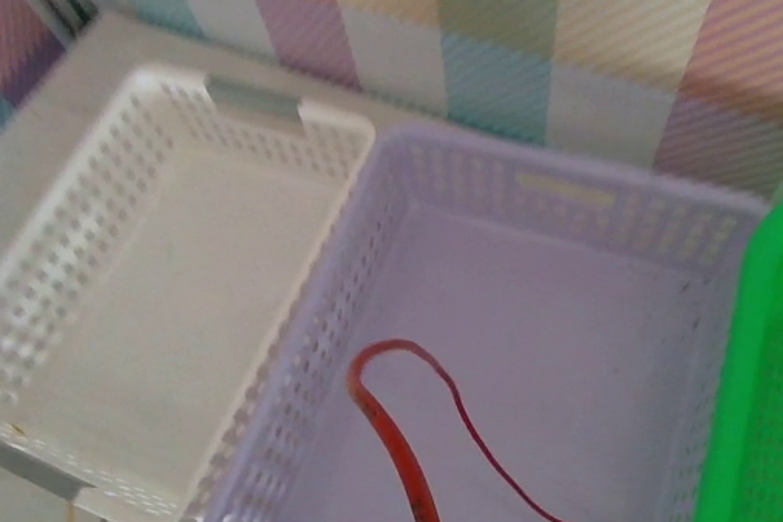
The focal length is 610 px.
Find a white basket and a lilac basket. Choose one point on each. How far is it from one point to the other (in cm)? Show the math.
White basket: pixel (107, 349), depth: about 46.4 cm
Lilac basket: pixel (567, 283), depth: about 43.9 cm
Gap in the image plane: about 35.1 cm
Depth gap = 46.4 - 43.9 = 2.5 cm
Total distance = sqrt(gap in the image plane^2 + depth gap^2) = sqrt(35.1^2 + 2.5^2) = 35.2 cm
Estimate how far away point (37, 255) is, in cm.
42.5
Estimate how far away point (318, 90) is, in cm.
54.4
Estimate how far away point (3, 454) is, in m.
0.358
